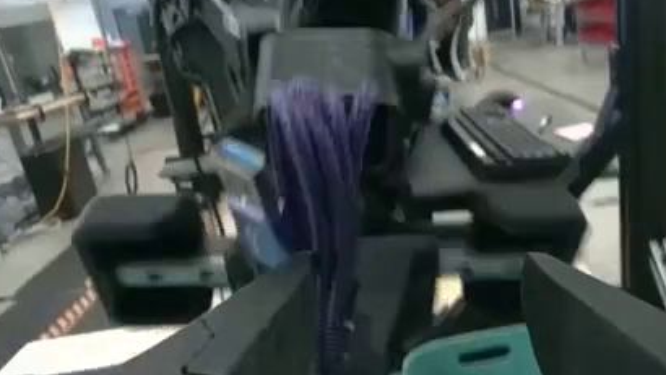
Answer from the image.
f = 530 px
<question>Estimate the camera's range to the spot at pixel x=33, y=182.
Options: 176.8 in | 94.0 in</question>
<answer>176.8 in</answer>
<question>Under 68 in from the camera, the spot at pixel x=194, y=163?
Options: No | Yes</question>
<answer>Yes</answer>
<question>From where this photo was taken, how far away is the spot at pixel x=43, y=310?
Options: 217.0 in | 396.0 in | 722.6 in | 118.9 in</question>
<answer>118.9 in</answer>
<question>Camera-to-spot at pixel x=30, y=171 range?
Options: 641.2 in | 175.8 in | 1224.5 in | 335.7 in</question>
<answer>175.8 in</answer>
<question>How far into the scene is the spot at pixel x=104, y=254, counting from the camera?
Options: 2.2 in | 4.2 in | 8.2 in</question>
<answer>8.2 in</answer>
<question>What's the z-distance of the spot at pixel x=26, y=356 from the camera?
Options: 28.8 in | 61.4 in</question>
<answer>28.8 in</answer>
